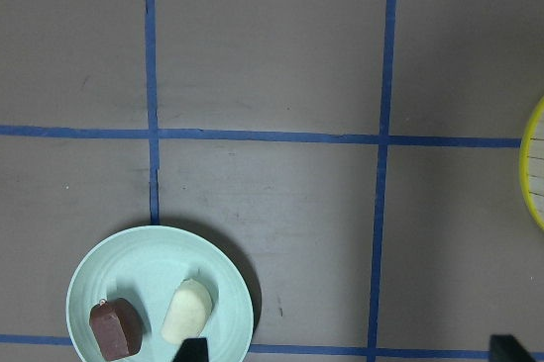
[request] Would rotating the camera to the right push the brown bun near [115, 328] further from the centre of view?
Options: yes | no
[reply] yes
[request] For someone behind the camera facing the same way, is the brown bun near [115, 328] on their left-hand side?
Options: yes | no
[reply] yes
